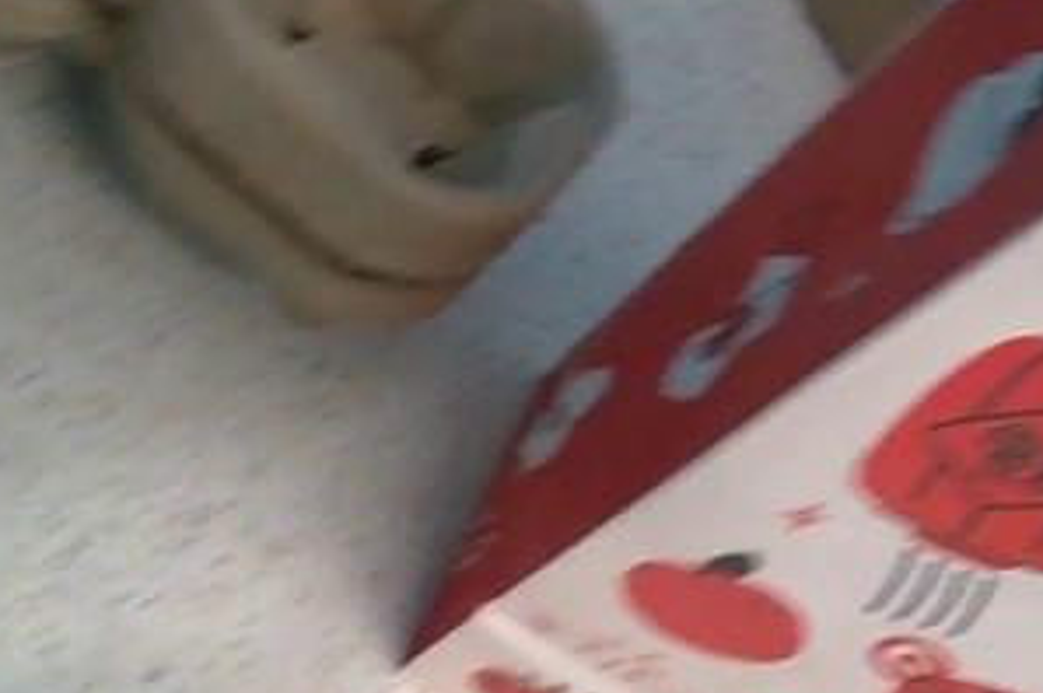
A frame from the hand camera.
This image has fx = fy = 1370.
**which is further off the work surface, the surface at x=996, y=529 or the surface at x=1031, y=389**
surface at x=1031, y=389

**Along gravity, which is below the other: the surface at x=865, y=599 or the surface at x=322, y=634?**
surface at x=322, y=634

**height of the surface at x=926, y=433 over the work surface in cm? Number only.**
18.1

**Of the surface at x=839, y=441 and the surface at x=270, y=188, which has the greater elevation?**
surface at x=839, y=441

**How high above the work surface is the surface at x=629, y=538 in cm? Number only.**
10.9

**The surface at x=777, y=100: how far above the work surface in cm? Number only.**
0.0

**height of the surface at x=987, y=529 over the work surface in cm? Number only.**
17.2

